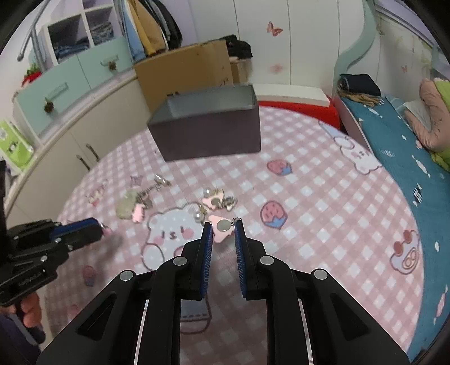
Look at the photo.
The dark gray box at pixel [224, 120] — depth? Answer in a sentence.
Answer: I'd say 19.3 centimetres.
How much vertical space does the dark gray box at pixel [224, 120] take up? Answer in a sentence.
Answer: Its top is 6.8 centimetres up.
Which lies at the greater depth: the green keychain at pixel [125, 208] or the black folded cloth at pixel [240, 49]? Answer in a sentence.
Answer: The black folded cloth is further.
